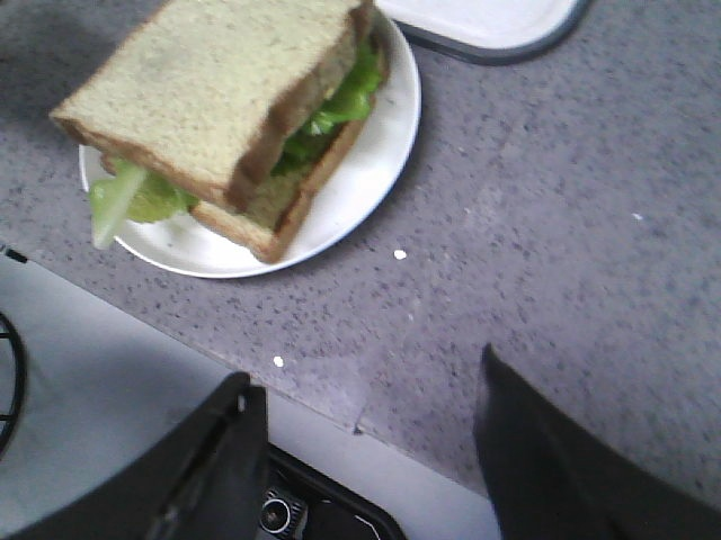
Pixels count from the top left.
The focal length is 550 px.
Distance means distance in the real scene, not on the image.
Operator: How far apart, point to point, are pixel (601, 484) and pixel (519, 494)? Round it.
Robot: ~0.02 m
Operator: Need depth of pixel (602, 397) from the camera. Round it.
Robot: Close to 0.24 m.
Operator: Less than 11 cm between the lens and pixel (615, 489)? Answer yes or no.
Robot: Yes.
